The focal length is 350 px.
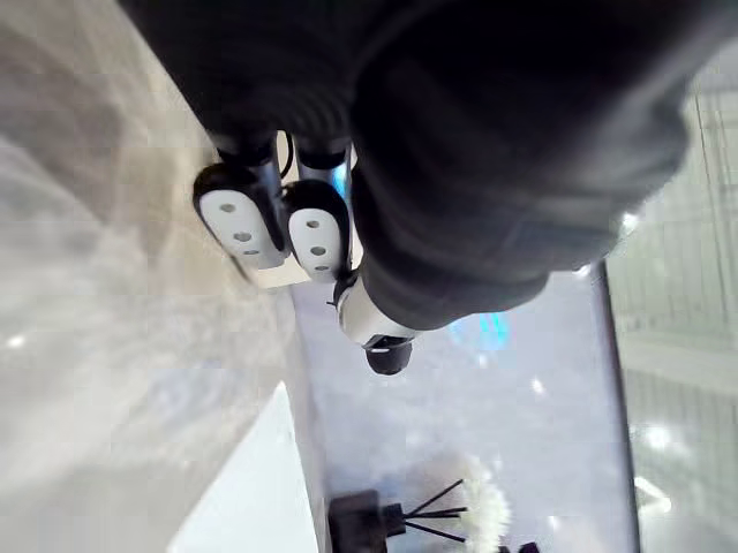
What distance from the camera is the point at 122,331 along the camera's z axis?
0.074m

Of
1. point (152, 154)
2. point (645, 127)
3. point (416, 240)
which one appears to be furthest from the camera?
point (152, 154)

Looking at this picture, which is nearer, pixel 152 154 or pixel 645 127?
pixel 645 127

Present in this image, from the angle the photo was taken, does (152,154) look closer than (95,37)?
No

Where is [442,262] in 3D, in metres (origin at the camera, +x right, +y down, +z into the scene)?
(0.013, -0.006, 0.070)

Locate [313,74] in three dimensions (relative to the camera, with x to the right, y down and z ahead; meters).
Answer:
(-0.012, -0.040, 0.065)

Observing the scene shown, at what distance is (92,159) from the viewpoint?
7.1cm

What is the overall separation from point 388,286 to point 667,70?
0.057m

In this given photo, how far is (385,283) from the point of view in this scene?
0.265 ft

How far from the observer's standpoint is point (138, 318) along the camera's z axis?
0.079 m

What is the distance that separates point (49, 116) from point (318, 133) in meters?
0.048

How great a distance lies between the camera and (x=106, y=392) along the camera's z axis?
67 mm

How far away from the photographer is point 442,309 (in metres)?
0.079

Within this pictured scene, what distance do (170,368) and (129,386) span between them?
0.043 feet

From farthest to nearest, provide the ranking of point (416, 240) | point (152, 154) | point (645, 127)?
point (152, 154) > point (416, 240) > point (645, 127)

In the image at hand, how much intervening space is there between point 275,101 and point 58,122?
0.126 ft

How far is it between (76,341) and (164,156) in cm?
6.4

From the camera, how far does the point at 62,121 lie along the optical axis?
0.064 m

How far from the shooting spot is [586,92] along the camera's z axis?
0.043 meters

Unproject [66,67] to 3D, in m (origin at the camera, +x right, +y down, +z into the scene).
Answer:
(-0.059, -0.042, 0.066)

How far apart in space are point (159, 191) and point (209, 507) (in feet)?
0.300

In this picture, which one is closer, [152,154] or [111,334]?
[111,334]

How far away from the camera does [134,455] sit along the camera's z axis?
73 millimetres
